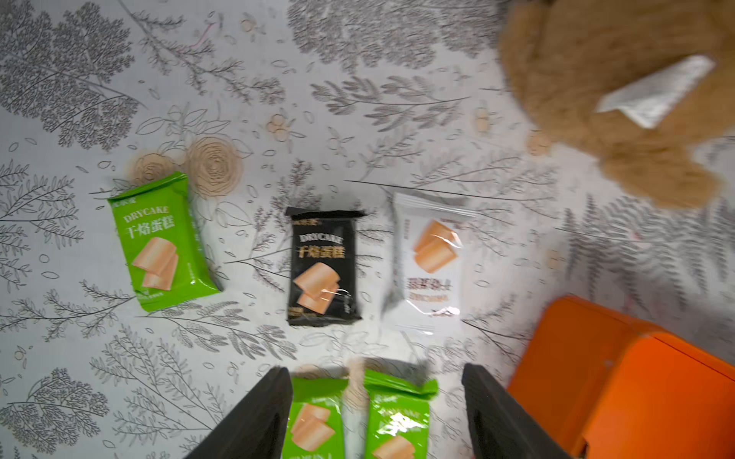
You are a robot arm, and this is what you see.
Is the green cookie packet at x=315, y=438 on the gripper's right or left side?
Left
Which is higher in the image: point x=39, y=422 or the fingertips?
The fingertips
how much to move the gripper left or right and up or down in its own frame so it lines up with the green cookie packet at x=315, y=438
Left by 3.9 centimetres and down by 11.3 centimetres
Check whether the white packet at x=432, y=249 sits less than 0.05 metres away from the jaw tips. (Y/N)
N
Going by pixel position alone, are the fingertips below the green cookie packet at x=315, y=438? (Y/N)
N
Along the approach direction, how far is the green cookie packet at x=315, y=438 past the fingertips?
3.7 centimetres
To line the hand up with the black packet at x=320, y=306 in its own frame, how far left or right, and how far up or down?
Left by 3.5 centimetres and down by 3.4 centimetres
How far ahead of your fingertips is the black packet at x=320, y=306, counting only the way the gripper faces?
7.2 centimetres
